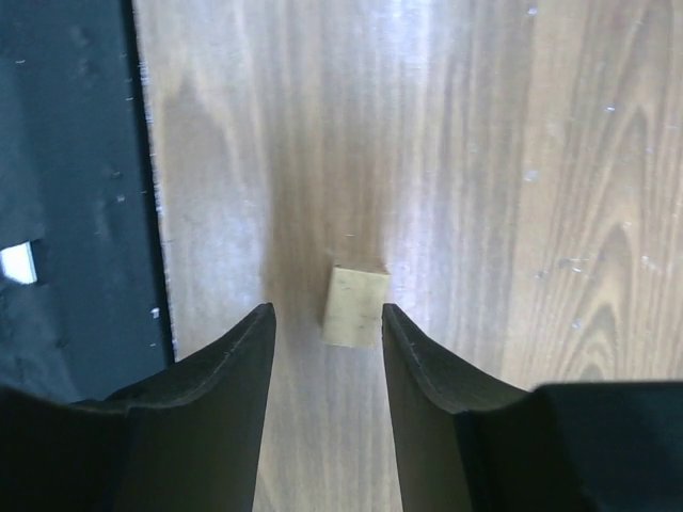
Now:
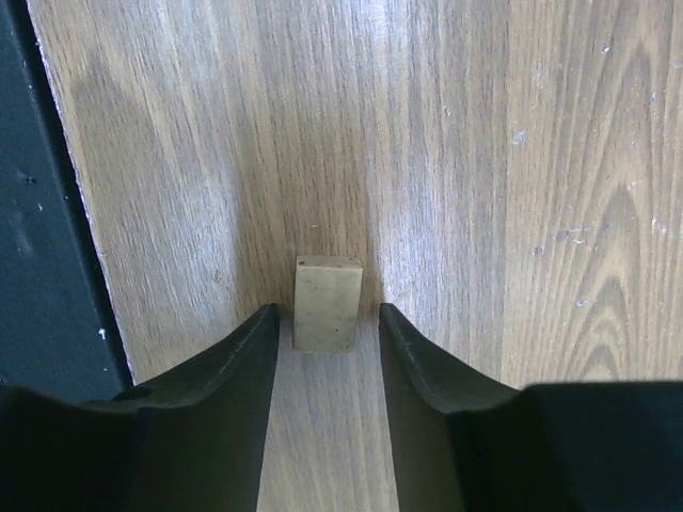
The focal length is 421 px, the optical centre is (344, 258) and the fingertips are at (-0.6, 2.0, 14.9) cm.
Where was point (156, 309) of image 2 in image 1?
[205, 295]
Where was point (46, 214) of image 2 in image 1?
[124, 205]
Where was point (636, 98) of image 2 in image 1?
[634, 151]
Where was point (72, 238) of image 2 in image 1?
[142, 227]
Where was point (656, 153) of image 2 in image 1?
[650, 199]
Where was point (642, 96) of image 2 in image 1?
[639, 150]
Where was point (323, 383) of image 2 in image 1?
[342, 375]
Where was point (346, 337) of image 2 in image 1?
[369, 334]
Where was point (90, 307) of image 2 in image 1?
[148, 288]
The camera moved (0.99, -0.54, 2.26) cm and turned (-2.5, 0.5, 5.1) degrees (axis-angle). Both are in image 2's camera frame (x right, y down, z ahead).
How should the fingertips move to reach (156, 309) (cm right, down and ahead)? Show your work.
Match in image 1: (205, 295)
Lens distortion: small
With the camera's turn undone = (205, 295) rotated by (2.5, -0.5, -5.1) degrees = (204, 289)
Disparity in x = 204 − 156 = 48 px
Pixels from centre = 204 − 344 = -140 px
Depth = (focal length × move right − pixels from centre × move ahead) ÷ disparity = (421 × 0.99 − (-140) × 2.26) ÷ 48 = (416.79 − (-316.4)) ÷ 48 = 733.19 ÷ 48 = 15.3 cm
Right of the camera = (x − centre x) × depth ÷ focal length = (156 − 344) × 15.3 ÷ 421 = -6.8 cm
Down from the camera = (y − centre y) × depth ÷ focal length = (309 − 258) × 15.3 ÷ 421 = 1.9 cm
From the fingertips = (right, down, depth) − fingertips = (-6.8, 1.9, 15.3) − (-0.6, 2.0, 14.9) = (-6.2, -0.1, 0.4) cm
Between the fingers? no
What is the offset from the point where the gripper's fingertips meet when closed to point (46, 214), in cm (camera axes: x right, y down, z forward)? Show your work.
Match in image 1: (124, 205)
Lens distortion: small
With the camera's turn undone = (124, 205) rotated by (2.5, -0.5, -5.1) degrees = (113, 206)
Disparity in x = 113 − 46 = 67 px
Pixels from centre = 113 − 344 = -231 px
Depth = (focal length × move right − pixels from centre × move ahead) ÷ disparity = (421 × 0.99 − (-231) × 2.26) ÷ 67 = (416.79 − (-522.06)) ÷ 67 = 938.85 ÷ 67 = 14.0 cm
Right of the camera ≈ -10.1 cm
Down from the camera ≈ -1.5 cm
From the fingertips = (right, down, depth) − fingertips = (-10.1, -1.5, 14.0) − (-0.6, 2.0, 14.9) = (-9.5, -3.5, -0.9) cm
Between the fingers? no
